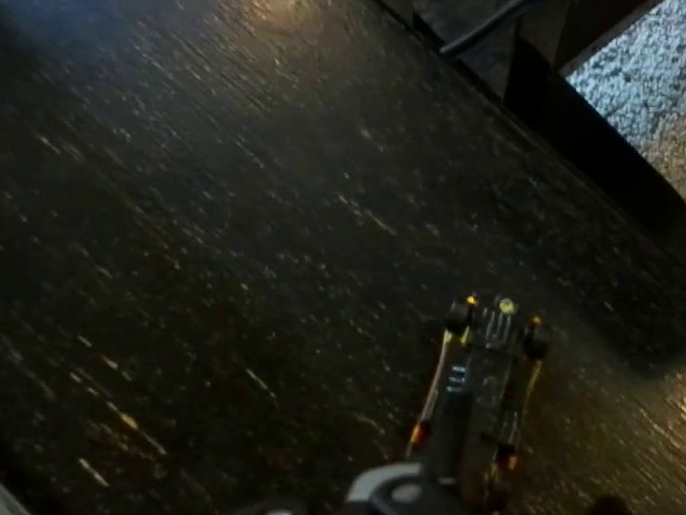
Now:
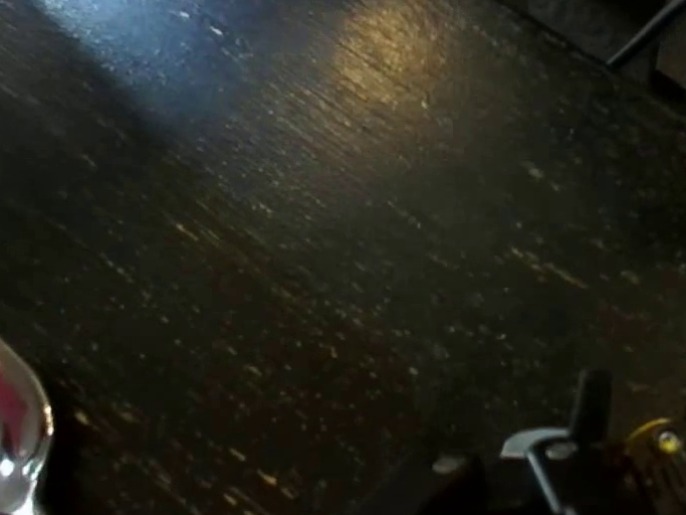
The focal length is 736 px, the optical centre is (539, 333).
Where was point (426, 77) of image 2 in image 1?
[281, 37]
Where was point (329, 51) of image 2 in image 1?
[196, 0]
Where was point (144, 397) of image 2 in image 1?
[0, 284]
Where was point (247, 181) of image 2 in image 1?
[110, 107]
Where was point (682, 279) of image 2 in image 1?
[474, 236]
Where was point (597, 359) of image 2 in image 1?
[397, 292]
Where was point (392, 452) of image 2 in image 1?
[219, 349]
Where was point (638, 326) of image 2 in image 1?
[434, 269]
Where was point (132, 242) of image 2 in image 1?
out of view
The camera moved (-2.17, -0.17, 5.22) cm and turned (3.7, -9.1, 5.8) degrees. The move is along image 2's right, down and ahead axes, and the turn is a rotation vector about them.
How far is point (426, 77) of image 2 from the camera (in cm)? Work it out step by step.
Same point in image 1: (281, 37)
Lens distortion: small
With the camera's turn undone = (281, 37) rotated by (-3.7, 9.1, -5.8) degrees = (386, 122)
Parallax in y = 122 - 77 = 45 px
Pixels from centre = 122 - 333 = -211 px
Depth = (focal length * move down - pixels from centre * move ahead) / parallax = (736 * (-0.17) - (-211) * 5.22) / 45 = (-125.12 - (-1101.42)) / 45 = 976.3 / 45 = 21.7 cm
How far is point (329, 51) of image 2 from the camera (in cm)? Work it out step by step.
Same point in image 1: (196, 0)
Lens distortion: small
With the camera's turn undone = (196, 0) rotated by (-3.7, 9.1, -5.8) degrees = (309, 101)
Parallax in y = 101 - 51 = 50 px
Pixels from centre = 101 - 333 = -232 px
Depth = (focal length * move down - pixels from centre * move ahead) / parallax = (736 * (-0.17) - (-232) * 5.22) / 50 = (-125.12 - (-1211.04)) / 50 = 1085.92 / 50 = 21.7 cm
